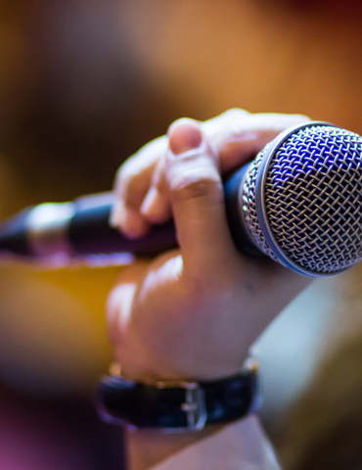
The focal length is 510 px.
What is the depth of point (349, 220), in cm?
12.8
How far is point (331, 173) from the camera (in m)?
0.13
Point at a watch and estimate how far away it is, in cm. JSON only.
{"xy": [177, 401], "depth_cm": 17.8}
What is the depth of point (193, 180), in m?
0.16
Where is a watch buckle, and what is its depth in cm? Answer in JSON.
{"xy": [190, 404], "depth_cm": 17.7}
